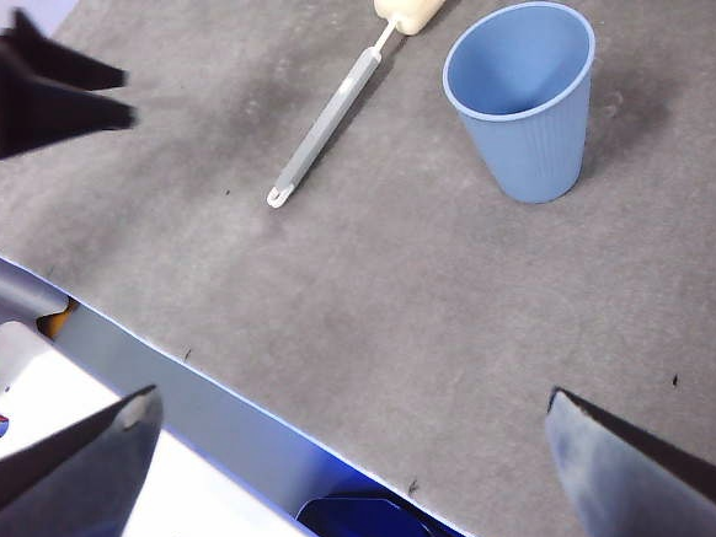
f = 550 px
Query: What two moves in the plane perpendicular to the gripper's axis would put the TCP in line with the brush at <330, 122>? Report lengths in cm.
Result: 2.3 left, then 3.7 up
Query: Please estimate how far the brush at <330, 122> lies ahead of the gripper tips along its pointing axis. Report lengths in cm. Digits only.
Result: 38.5
